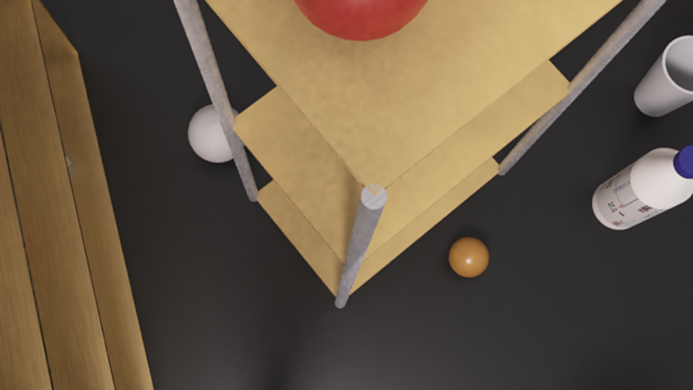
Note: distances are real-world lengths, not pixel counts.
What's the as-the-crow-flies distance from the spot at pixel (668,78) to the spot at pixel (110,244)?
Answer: approx. 25.5in
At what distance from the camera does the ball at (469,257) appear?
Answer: approx. 33.3in
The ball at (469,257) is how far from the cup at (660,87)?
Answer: approx. 11.4in
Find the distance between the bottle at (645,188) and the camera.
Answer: approx. 30.5in
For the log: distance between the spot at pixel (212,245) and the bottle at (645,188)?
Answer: approx. 18.6in
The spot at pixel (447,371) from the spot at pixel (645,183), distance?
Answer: approx. 11.6in
